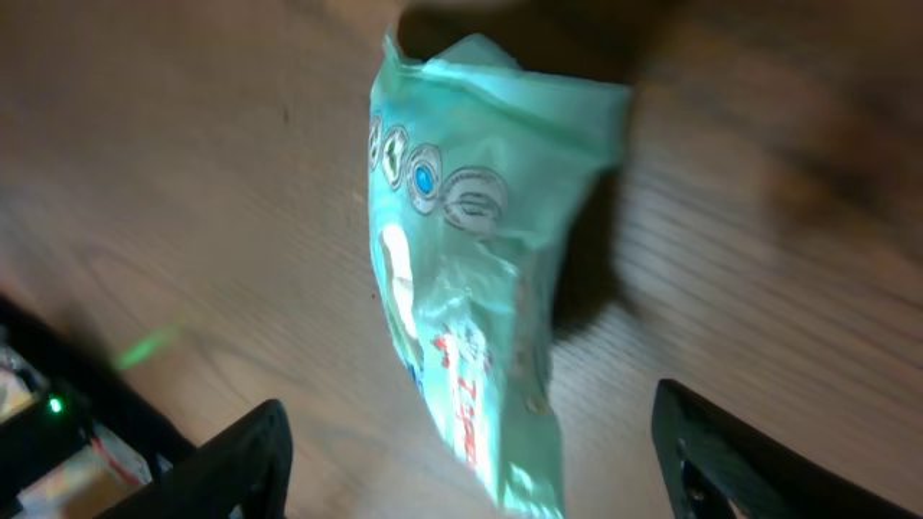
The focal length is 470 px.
Q: Please state the horizontal and vertical adjustment that aligns the gripper's axis with the teal packet. Report lengths in mm.
A: Right by 8 millimeters / up by 53 millimeters.
Q: How far past the fingertips, in the pointing direction, is the teal packet, in mm?
A: 25 millimeters.
